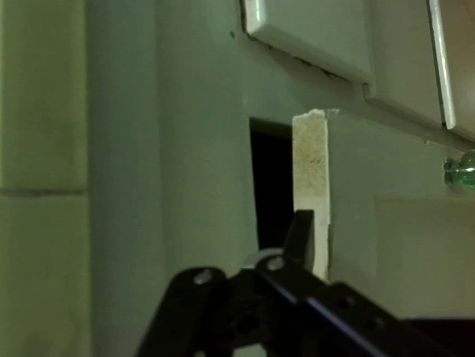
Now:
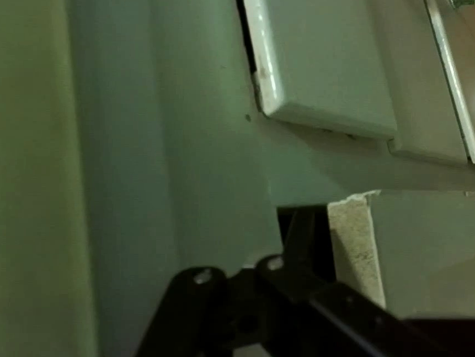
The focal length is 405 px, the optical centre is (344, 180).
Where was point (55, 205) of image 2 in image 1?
[61, 52]
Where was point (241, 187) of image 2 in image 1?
[219, 92]
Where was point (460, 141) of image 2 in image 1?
[438, 105]
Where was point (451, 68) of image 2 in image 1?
[439, 37]
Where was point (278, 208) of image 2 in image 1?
[251, 119]
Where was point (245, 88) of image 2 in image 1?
[233, 8]
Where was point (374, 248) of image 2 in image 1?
[326, 155]
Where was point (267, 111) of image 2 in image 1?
[249, 30]
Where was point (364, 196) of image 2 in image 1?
[324, 111]
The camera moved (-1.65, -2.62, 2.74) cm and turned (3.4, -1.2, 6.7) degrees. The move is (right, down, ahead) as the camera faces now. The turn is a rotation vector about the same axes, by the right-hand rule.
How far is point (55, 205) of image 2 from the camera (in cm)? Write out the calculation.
In image 1: (61, 52)
Lens distortion: small
Without the rotation = (61, 52) rotated by (-3.4, 1.2, -6.7) degrees = (66, 112)
Disparity in y = 112 − 205 = -93 px
Pixels from centre = 112 − 180 = -68 px
Depth = (focal length × move down − pixels from centre × move ahead) / disparity = (405 × (-2.62) − (-68) × 2.74) / (-93) = (-1061.1 − (-186.32)) / (-93) = -874.78 / (-93) = 9.4 cm
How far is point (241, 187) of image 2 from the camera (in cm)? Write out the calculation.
In image 1: (219, 92)
Lens distortion: small
Without the rotation = (219, 92) rotated by (-3.4, 1.2, -6.7) degrees = (222, 132)
Disparity in y = 132 − 187 = -55 px
Pixels from centre = 132 − 180 = -48 px
Depth = (focal length × move down − pixels from centre × move ahead) / disparity = (405 × (-2.62) − (-48) × 2.74) / (-55) = (-1061.1 − (-131.52)) / (-55) = -929.58 / (-55) = 16.9 cm
